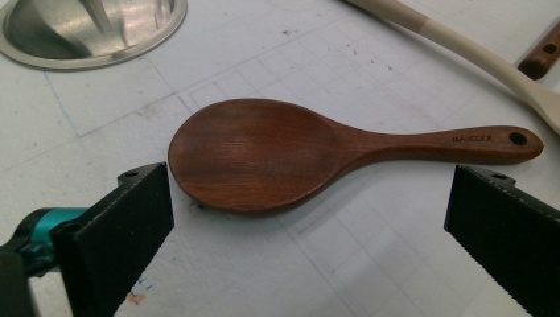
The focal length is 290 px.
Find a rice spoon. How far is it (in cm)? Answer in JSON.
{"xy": [317, 153], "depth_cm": 15.7}
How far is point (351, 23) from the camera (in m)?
0.250
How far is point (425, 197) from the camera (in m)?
0.160
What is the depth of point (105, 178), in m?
0.156
